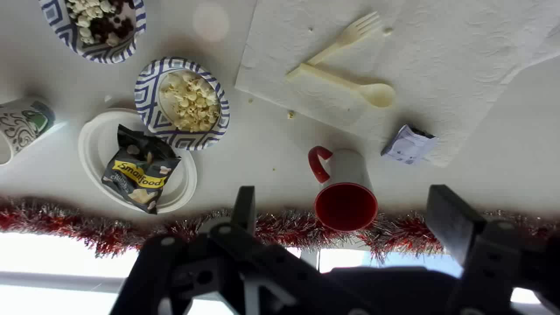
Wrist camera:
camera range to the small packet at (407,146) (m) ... 0.495
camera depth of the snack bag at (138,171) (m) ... 0.557
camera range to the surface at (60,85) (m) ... 0.554
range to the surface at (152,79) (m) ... 0.492
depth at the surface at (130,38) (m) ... 0.473
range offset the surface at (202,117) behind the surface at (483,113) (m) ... 0.071
